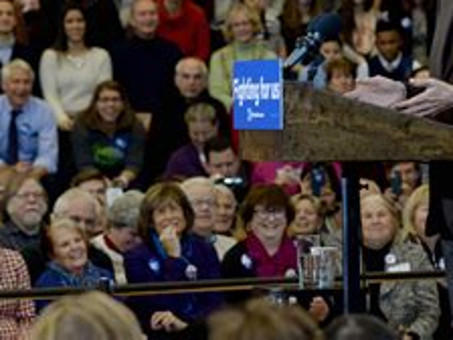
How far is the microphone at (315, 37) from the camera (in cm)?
651.6
